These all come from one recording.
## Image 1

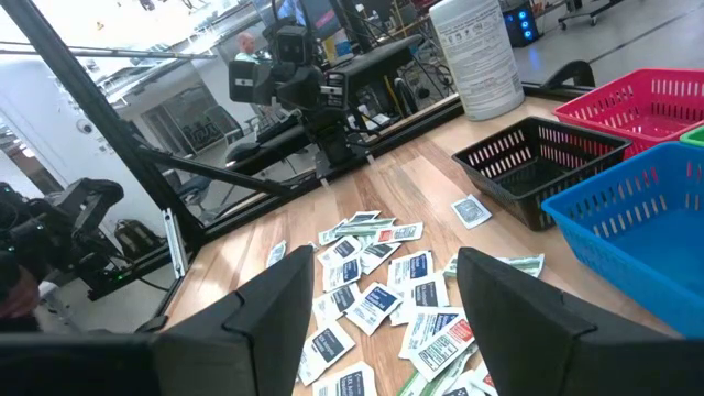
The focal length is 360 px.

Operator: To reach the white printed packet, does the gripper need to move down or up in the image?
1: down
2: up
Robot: 1
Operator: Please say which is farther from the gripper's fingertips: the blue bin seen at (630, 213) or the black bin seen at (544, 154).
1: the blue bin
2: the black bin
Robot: 2
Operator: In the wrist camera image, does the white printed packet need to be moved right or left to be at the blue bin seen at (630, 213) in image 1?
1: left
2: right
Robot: 2
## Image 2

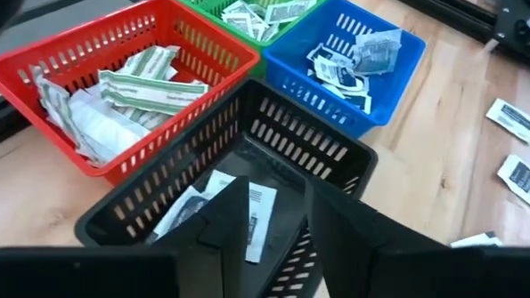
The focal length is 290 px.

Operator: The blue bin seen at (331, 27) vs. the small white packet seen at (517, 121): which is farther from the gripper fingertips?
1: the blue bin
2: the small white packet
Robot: 2
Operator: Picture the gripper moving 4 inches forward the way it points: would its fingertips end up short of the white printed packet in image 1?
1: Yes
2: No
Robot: 1
